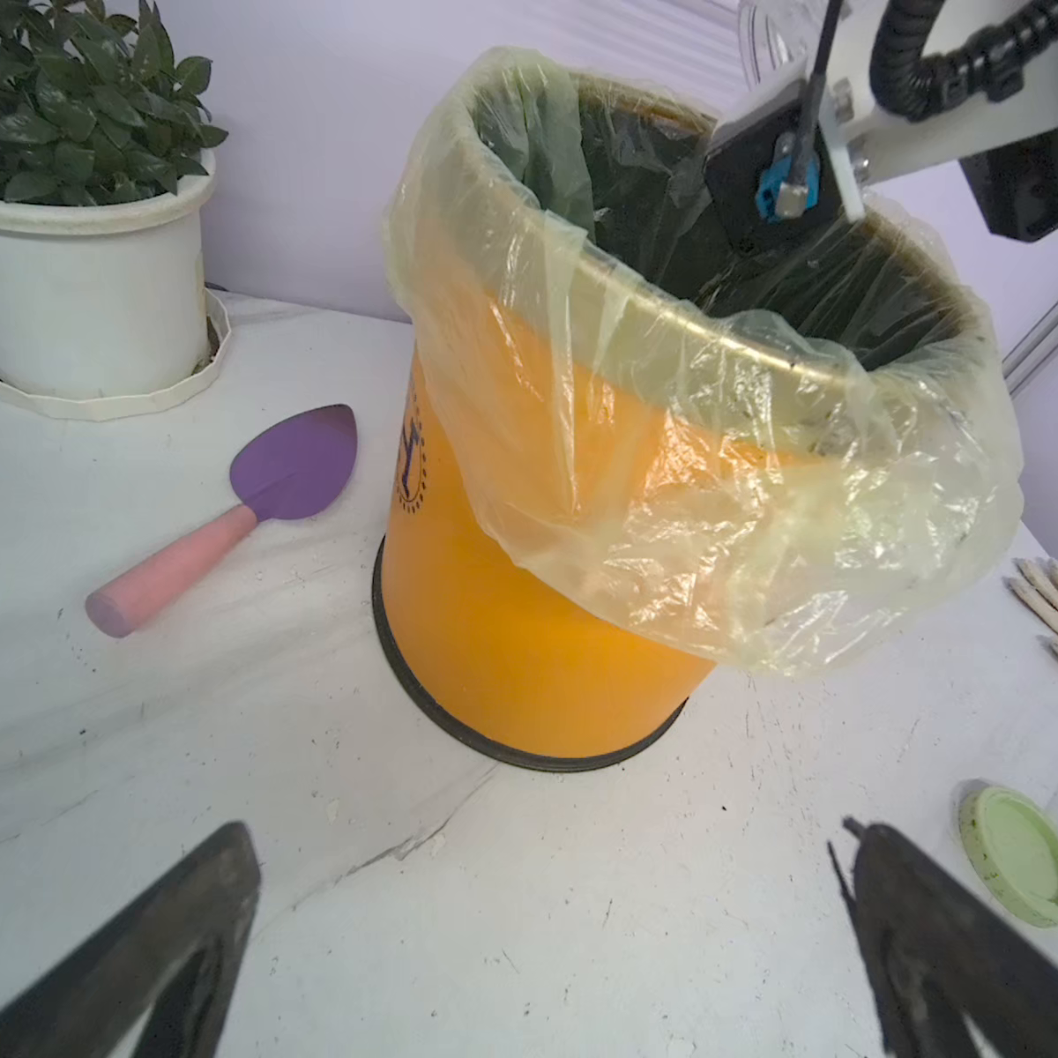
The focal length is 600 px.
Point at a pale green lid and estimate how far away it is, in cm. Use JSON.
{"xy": [1023, 857], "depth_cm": 40.4}
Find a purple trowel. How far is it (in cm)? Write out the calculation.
Pixel: (288, 475)
Opposite edges: (86, 603), (355, 430)
Span in pixels = √((355 − 86)² + (603 − 430)²) = 320 px
True span ≈ 19.6 cm
Distance from the camera = focal length × true span ÷ span in pixels = 600 × 19.6 ÷ 320 = 36.8 cm
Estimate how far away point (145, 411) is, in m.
0.406
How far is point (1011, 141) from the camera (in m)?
0.162
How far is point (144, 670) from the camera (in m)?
0.311
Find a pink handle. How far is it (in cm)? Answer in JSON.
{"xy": [130, 600], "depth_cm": 29.7}
